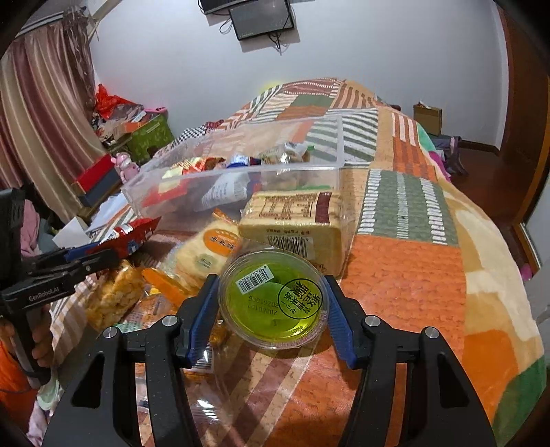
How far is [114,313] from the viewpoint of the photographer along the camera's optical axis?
0.501ft

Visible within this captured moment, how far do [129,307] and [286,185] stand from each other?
0.610 ft

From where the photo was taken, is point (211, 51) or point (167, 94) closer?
point (211, 51)

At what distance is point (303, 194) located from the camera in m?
0.151

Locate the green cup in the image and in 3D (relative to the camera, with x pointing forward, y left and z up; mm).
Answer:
(273, 299), at (101, -2, -35)

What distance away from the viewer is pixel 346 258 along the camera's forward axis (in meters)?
0.161

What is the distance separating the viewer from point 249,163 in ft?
0.779

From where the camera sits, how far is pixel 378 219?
18.3 centimetres

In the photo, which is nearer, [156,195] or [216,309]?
[216,309]

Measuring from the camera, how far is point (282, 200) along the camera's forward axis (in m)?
0.152

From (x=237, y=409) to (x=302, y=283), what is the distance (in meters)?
0.087

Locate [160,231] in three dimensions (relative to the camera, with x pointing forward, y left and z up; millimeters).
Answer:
(259, 145, -4)

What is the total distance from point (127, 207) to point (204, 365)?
408mm

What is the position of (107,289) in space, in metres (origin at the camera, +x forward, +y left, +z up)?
(0.149, 0.149, -0.057)

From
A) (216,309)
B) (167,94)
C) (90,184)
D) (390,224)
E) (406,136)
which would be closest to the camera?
(216,309)

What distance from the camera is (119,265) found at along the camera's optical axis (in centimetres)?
16.9

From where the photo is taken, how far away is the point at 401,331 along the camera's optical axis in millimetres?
67

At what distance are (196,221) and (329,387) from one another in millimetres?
200
